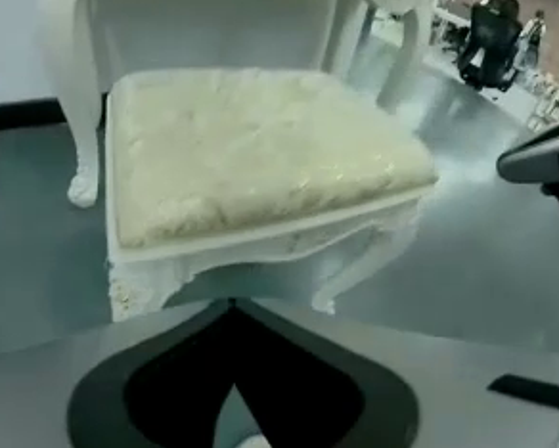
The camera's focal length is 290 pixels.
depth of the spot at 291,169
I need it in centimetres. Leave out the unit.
26.0
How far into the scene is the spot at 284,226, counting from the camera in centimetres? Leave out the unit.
25.1
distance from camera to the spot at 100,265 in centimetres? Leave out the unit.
55.8
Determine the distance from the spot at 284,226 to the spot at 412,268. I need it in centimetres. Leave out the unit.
65.6
